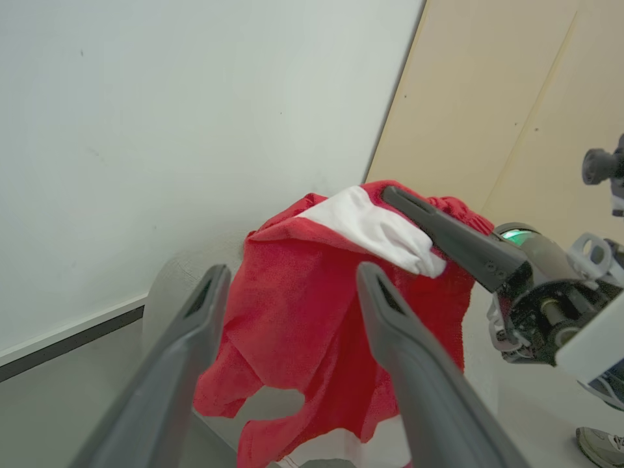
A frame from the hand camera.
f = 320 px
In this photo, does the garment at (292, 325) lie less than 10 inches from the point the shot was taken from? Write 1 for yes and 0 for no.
1
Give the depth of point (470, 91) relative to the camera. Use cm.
About 134.6 centimeters.
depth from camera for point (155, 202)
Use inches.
About 27.5 inches.
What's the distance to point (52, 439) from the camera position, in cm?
About 48.7 centimeters.
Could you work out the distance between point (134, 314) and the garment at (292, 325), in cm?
About 72.0 centimeters.
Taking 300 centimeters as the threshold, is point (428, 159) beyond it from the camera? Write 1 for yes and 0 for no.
0
